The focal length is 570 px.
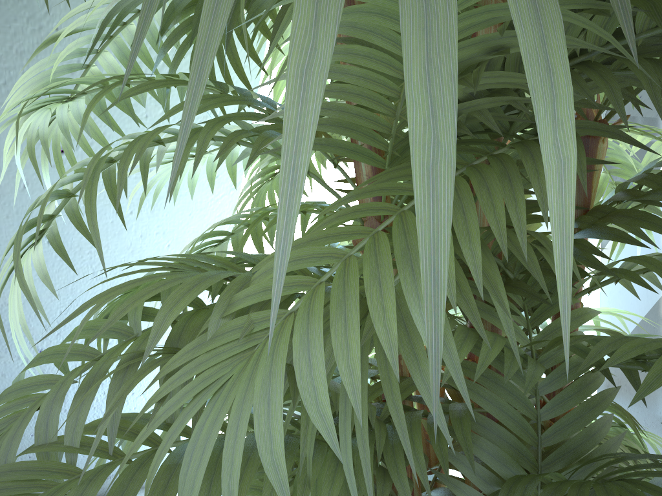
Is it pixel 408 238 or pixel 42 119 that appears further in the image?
pixel 42 119

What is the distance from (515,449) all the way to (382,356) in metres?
0.17

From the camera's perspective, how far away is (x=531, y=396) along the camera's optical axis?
17.5 inches

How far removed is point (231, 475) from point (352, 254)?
134mm

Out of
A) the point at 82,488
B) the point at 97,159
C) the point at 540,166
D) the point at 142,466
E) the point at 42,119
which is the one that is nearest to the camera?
the point at 82,488

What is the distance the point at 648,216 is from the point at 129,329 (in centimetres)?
38

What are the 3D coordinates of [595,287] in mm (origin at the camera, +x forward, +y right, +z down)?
(486, 224, 33)

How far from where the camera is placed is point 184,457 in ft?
0.92

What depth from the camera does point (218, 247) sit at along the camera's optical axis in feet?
2.08

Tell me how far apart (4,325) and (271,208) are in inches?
48.2

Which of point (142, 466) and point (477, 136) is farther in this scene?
point (477, 136)

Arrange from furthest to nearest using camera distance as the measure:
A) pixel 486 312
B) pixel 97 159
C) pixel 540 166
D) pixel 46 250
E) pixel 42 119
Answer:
1. pixel 46 250
2. pixel 42 119
3. pixel 486 312
4. pixel 97 159
5. pixel 540 166

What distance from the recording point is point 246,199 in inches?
28.6

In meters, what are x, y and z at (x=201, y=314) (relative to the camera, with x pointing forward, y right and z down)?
(0.42, -0.09, 0.05)

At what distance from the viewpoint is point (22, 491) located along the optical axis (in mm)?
324

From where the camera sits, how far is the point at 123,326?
0.41 m

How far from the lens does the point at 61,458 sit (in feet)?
1.30

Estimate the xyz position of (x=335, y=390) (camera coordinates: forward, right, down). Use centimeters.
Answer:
(39, 0, 10)

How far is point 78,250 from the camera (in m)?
1.40

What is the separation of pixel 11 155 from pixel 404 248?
1.74ft

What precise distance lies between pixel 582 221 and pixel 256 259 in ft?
0.87

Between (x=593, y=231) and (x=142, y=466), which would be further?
(x=593, y=231)

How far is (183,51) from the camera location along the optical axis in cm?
60
